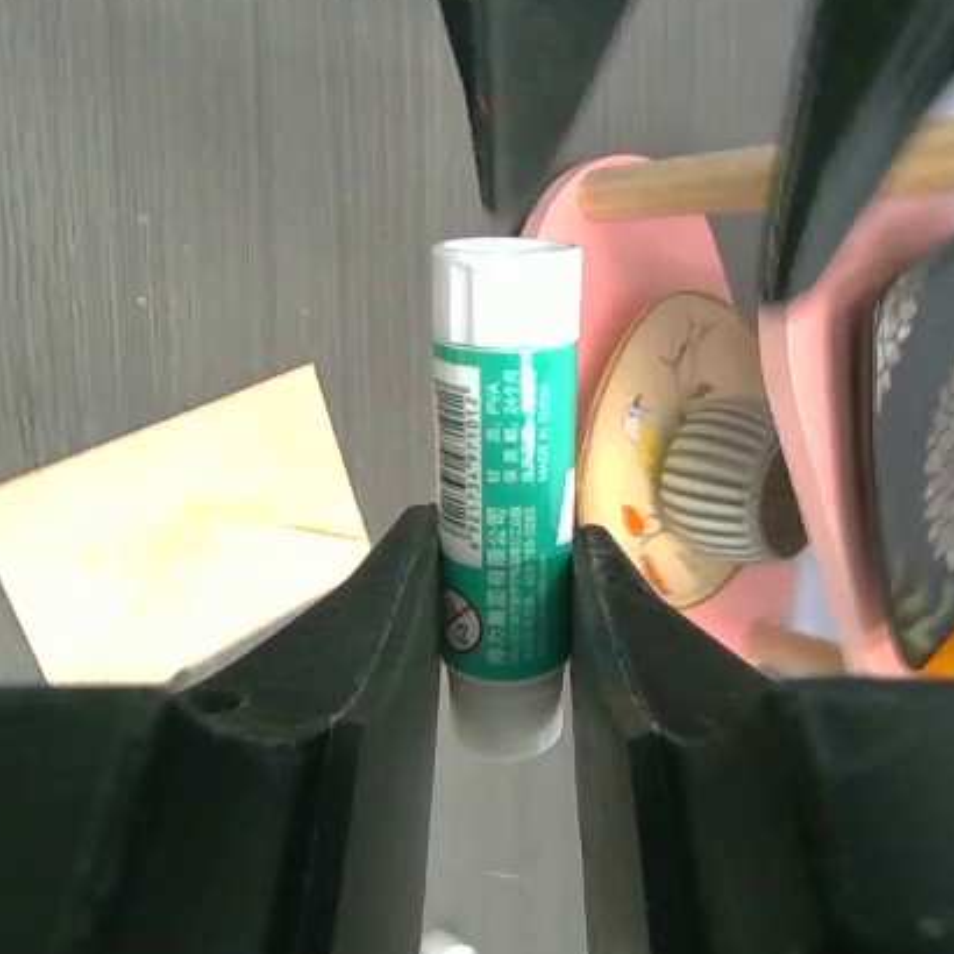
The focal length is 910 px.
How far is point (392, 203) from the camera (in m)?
0.466
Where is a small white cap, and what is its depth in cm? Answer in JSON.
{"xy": [506, 722], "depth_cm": 12.9}
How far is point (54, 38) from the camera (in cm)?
35.4
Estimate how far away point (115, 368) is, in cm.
38.3
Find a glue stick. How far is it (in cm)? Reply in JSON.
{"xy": [506, 292], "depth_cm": 11.1}
